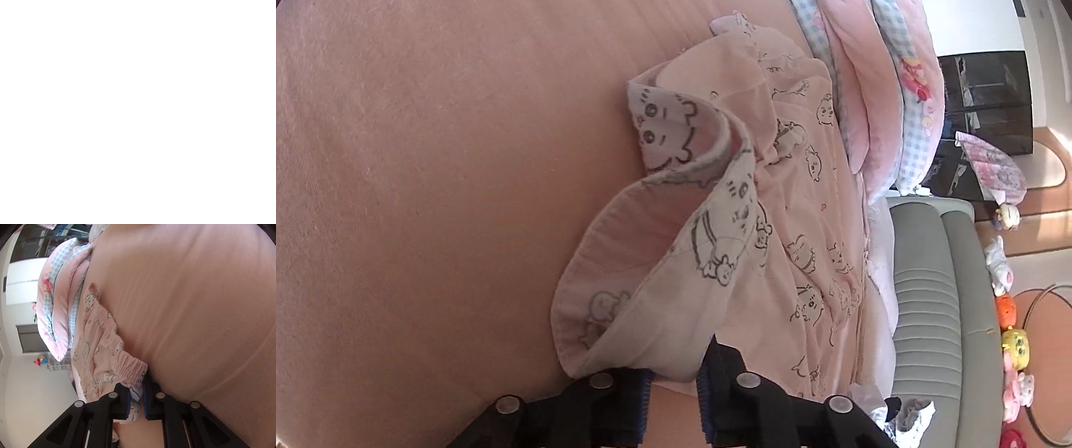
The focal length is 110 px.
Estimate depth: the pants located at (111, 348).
about 15.5 centimeters
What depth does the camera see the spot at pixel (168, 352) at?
about 8.3 centimeters
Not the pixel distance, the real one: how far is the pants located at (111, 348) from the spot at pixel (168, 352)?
about 9.5 centimeters
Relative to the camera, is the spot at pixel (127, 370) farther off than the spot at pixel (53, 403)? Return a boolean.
false
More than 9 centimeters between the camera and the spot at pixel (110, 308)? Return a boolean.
true
